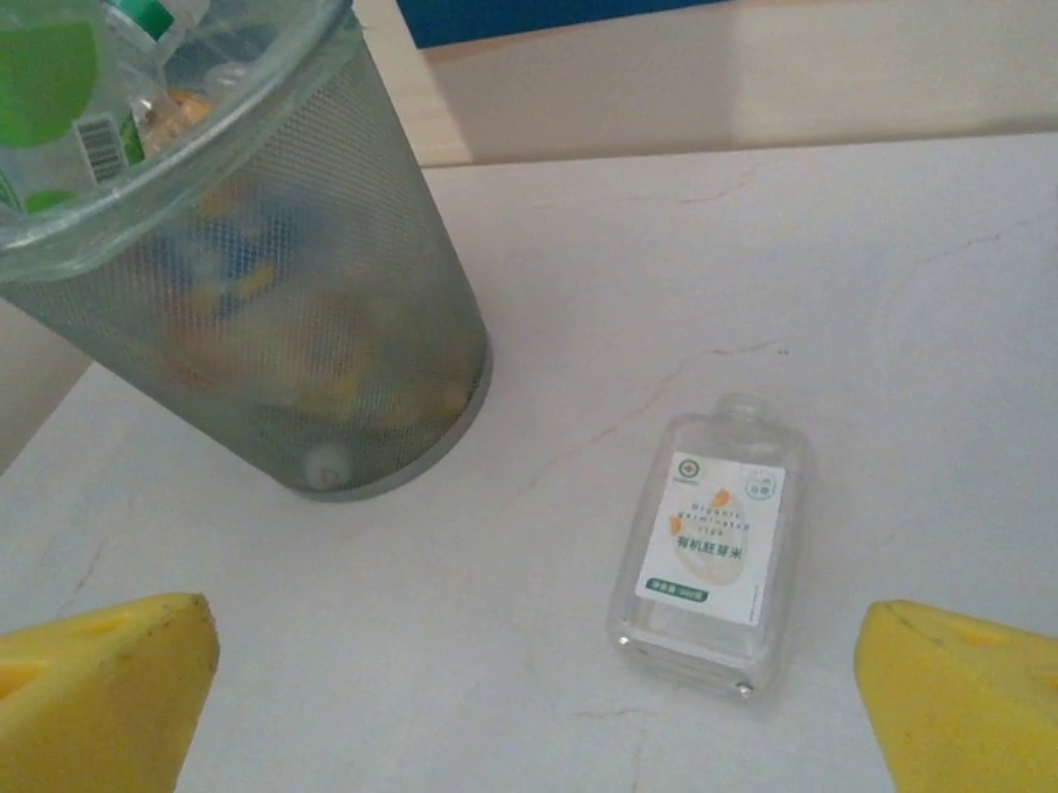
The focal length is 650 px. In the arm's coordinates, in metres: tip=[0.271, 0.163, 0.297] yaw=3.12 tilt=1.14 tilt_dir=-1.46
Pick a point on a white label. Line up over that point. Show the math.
White label: at (706, 557)
Where the gripper would land: below the picture
Offset right in the picture ≈ 0.023 m
Offset up in the picture ≈ 0.106 m
Picture right, in the arm's axes = (cos(yaw), sin(yaw)) = (cos(3.12), sin(3.12)) = (-1.000, 0.022)
Picture up, in the arm's axes = (-sin(yaw), cos(yaw)) = (-0.022, -1.000)
Move = offset right × picture right + offset up × picture up = 0.023 × (-1.000, 0.022) + 0.106 × (-0.022, -1.000) = (-0.025, -0.105) m
Goal = tip + move = (0.271, 0.163) + (-0.025, -0.105) = (0.246, 0.058) m
Length of the move = √((-0.025)² + (-0.105)²) = 0.108 m
Lined up already (within 0.02 m)? 0.108 ≥ 0.02, so no
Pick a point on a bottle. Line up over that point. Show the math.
Bottle: at (700, 602)
Where the gripper would land: below the picture
Offset right in the picture ≈ 0.015 m
Offset up in the picture ≈ 0.083 m
Picture right, in the arm's axes = (cos(yaw), sin(yaw)) = (cos(3.12), sin(3.12)) = (-1.000, 0.022)
Picture up, in the arm's axes = (-sin(yaw), cos(yaw)) = (-0.022, -1.000)
Move = offset right × picture right + offset up × picture up = 0.015 × (-1.000, 0.022) + 0.083 × (-0.022, -1.000) = (-0.017, -0.083) m
Goal = tip + move = (0.271, 0.163) + (-0.017, -0.083) = (0.254, 0.080) m
Length of the move = √((-0.017)² + (-0.083)²) = 0.085 m
Lined up already (within 0.02 m)? 0.085 ≥ 0.02, so no
